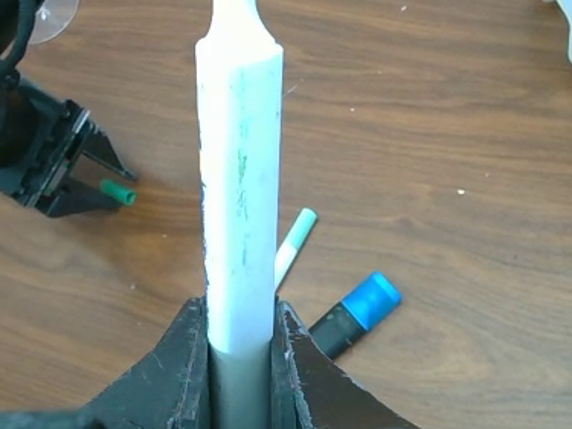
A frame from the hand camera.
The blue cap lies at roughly 39.6 centimeters from the camera.
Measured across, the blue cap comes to 3.3 centimeters.
